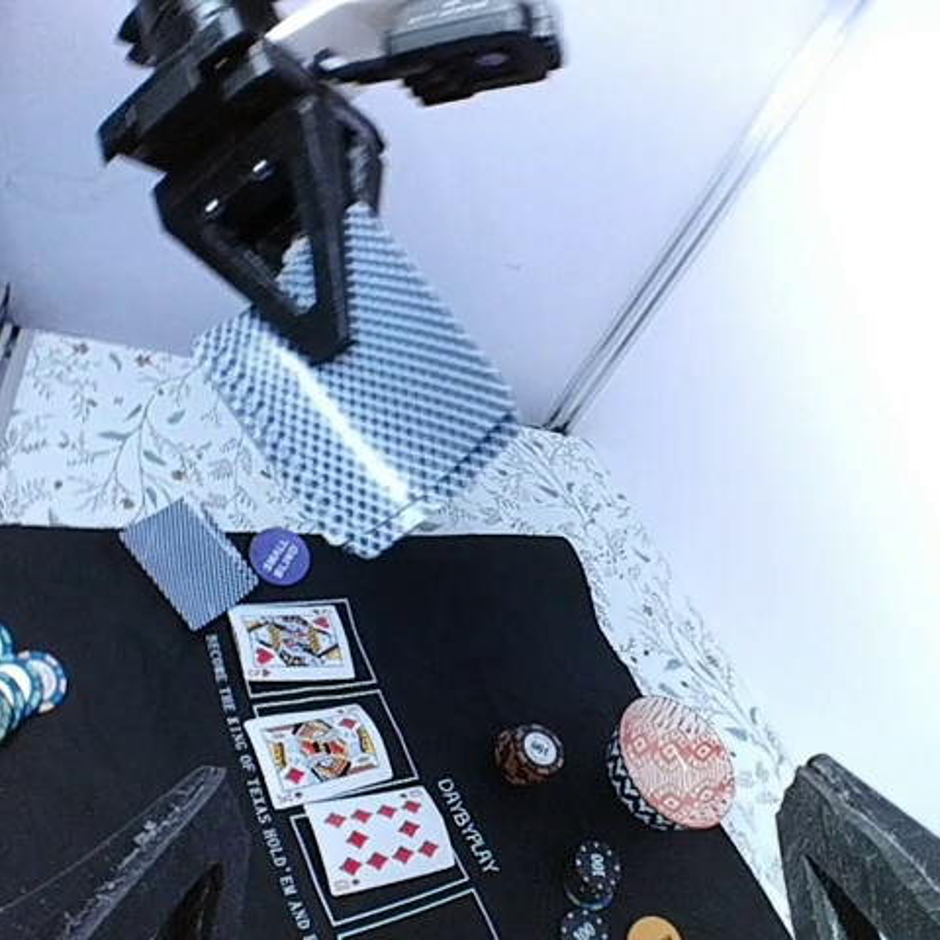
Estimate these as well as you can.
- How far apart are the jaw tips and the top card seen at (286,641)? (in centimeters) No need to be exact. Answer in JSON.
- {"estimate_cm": 37}
